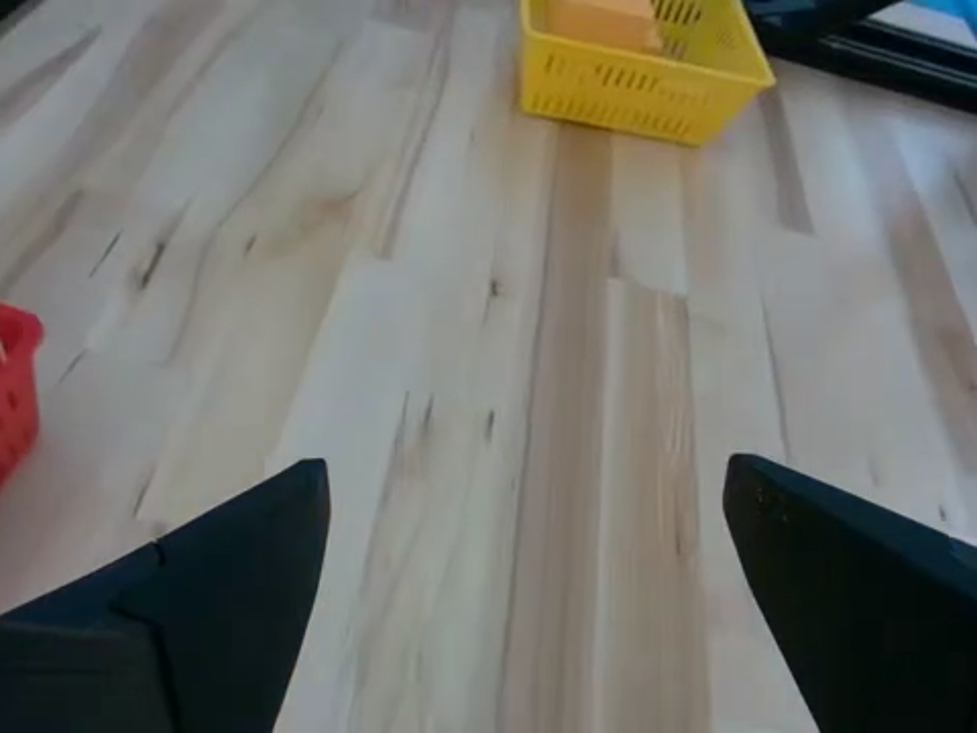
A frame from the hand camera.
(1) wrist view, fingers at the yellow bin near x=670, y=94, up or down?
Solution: Up, toward the yellow bin near x=670, y=94.
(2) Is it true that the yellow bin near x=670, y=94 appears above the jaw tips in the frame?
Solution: Yes.
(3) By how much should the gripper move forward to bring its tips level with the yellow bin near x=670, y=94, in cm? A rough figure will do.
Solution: Approximately 33 centimeters.
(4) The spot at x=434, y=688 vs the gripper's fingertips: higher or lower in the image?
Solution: In the image, the spot at x=434, y=688 appears lower than the gripper's fingertips.
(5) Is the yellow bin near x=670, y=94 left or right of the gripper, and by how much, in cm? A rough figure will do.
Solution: About 11 centimeters to the right, I think.
